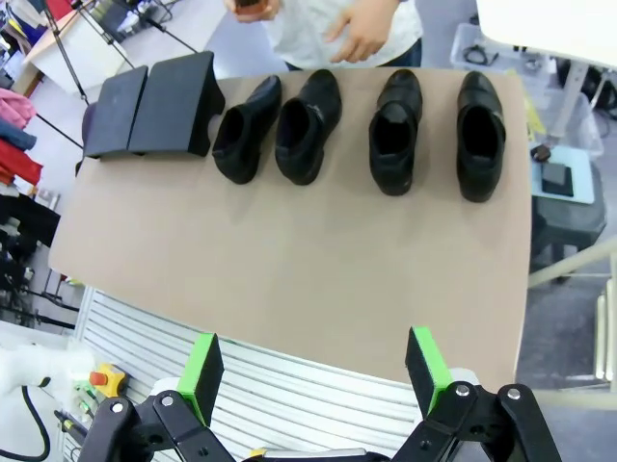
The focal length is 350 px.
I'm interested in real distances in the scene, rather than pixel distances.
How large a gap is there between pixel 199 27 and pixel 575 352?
3572 millimetres

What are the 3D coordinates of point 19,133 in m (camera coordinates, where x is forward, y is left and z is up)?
(1.410, 1.619, 0.574)

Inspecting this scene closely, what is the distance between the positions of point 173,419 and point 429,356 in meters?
0.087

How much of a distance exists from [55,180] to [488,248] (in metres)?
3.653

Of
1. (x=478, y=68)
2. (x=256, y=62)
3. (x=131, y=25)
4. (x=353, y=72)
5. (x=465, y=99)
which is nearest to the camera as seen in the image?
(x=465, y=99)

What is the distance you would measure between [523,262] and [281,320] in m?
0.400

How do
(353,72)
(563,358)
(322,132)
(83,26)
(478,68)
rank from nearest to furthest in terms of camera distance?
(322,132) → (353,72) → (563,358) → (478,68) → (83,26)

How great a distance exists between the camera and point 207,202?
70.4 centimetres

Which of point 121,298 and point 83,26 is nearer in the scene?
point 121,298

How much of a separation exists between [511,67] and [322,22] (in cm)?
138.2

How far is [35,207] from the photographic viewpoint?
5.361ft

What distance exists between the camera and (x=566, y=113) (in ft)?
2.689

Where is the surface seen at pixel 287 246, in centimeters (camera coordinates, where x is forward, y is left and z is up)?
(60.8, 3.8, -1.9)

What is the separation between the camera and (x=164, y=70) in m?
0.758

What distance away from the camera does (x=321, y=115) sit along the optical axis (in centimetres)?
59.7

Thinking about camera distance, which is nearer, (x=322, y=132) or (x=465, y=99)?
(x=465, y=99)

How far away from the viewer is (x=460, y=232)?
1.700 ft

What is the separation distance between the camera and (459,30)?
1629 mm

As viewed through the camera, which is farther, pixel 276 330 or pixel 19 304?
pixel 19 304

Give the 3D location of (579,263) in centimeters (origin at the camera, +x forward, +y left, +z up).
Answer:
(75.1, -73.5, -7.4)

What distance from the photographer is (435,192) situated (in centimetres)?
55.3

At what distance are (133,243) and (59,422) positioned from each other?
703 mm

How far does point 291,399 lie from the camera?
2.117 feet
